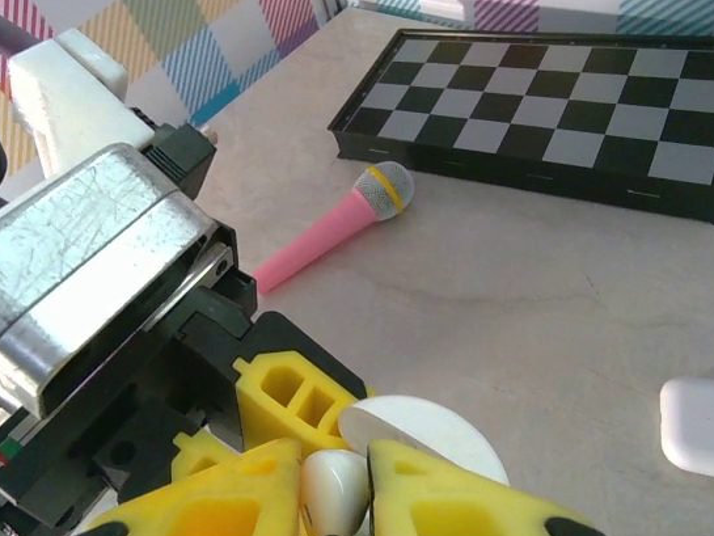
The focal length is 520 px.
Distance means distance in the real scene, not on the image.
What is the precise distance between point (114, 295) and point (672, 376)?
1.251 ft

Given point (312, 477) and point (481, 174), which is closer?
point (312, 477)

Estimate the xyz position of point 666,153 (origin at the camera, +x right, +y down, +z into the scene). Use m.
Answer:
(0.243, -0.090, 0.418)

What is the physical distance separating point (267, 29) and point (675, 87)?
0.546 meters

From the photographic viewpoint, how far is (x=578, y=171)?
43.4 centimetres

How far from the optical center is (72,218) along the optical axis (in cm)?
7.9

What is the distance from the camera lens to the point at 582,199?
45.7 cm

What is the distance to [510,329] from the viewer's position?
0.406 metres

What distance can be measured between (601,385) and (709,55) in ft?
1.046

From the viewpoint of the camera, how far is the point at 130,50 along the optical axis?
0.629 metres

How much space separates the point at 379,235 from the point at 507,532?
43.5cm

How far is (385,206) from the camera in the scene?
472mm

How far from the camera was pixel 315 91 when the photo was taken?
0.661 metres

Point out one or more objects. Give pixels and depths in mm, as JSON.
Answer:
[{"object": "earbud", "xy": [333, 488], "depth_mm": 83}, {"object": "pink microphone", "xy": [333, 232], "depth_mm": 475}]

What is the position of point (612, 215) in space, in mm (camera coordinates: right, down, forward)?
(214, -44, 444)

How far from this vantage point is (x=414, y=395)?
15.44 inches

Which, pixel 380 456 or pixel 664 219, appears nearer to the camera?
pixel 380 456

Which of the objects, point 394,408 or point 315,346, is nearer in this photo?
point 394,408
